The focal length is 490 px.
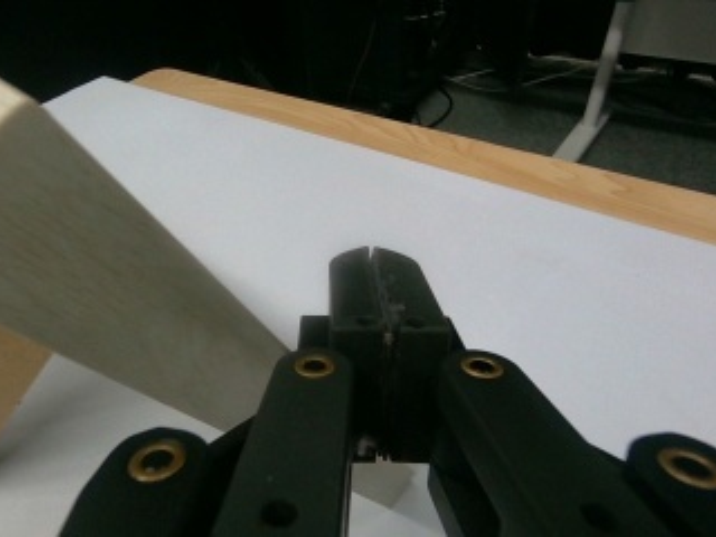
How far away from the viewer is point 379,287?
0.10 metres

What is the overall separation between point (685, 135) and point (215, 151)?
161.3 centimetres

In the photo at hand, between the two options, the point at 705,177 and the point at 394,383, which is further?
the point at 705,177

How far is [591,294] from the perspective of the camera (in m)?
0.28

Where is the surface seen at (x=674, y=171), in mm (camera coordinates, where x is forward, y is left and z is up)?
(1423, -882, 273)

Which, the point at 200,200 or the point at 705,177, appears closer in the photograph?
the point at 200,200

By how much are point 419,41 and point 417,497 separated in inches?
70.35

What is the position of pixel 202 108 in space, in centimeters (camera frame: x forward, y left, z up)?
(48.5, 15.9, 16.4)

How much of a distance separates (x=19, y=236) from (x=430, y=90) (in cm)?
189.3

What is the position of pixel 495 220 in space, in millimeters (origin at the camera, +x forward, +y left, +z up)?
(329, -90, 32)

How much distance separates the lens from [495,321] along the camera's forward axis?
0.883 feet

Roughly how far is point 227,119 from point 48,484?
1.155 ft

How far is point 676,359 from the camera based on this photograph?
247 mm

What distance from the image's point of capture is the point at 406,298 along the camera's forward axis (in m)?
0.09

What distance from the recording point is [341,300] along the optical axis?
0.09m

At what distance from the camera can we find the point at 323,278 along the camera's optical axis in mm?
299

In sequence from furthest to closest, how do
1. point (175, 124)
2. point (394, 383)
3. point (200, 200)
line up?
point (175, 124), point (200, 200), point (394, 383)

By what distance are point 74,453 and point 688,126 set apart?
6.082 feet

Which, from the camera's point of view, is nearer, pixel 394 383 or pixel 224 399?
pixel 394 383

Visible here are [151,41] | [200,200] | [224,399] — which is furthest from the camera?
[151,41]

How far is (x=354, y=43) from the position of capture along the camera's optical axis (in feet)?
4.83

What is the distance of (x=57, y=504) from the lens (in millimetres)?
205

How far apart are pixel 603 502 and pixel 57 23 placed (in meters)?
1.14
